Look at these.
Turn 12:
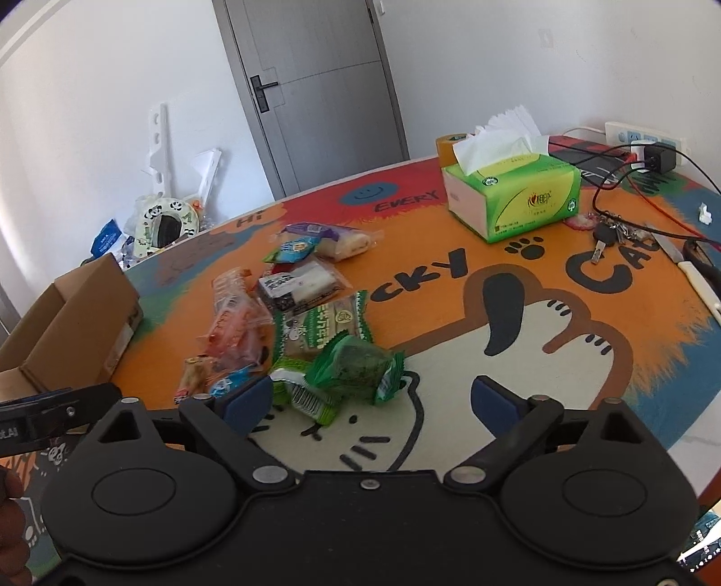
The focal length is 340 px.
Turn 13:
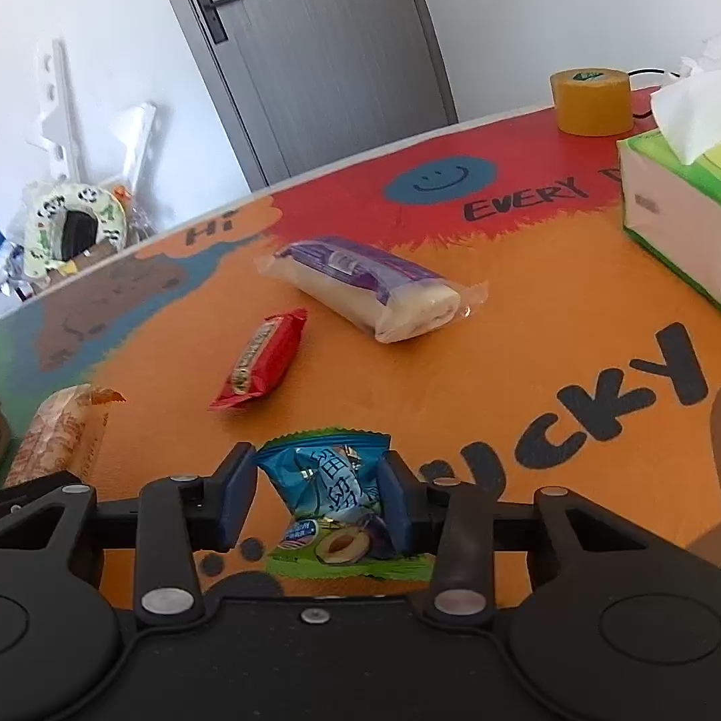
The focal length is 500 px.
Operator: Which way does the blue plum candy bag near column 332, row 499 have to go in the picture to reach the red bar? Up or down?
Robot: up
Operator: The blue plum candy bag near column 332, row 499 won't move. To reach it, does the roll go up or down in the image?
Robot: down
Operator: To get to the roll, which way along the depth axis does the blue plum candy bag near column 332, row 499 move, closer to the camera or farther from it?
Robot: farther
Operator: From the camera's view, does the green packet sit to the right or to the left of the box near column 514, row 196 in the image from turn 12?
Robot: left
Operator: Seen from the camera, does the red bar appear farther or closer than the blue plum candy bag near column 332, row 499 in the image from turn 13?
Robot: farther
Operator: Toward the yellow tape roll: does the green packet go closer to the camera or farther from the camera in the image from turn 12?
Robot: farther
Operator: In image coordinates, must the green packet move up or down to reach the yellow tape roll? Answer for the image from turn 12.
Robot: up
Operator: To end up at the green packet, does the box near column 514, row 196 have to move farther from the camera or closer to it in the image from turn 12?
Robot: closer
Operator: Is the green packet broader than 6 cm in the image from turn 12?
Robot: nope
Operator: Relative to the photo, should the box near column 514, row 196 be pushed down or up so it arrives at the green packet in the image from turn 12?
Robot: down
